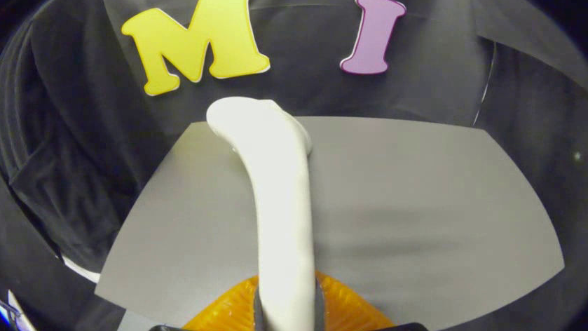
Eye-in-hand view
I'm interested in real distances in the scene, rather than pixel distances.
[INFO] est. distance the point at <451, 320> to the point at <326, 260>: 0.11 metres
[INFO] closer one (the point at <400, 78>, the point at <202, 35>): the point at <202, 35>
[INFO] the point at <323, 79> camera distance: 0.63 metres
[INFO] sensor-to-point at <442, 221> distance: 0.16 metres
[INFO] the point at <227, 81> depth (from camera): 0.62 metres
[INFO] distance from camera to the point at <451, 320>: 0.09 metres
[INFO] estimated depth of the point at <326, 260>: 0.15 metres
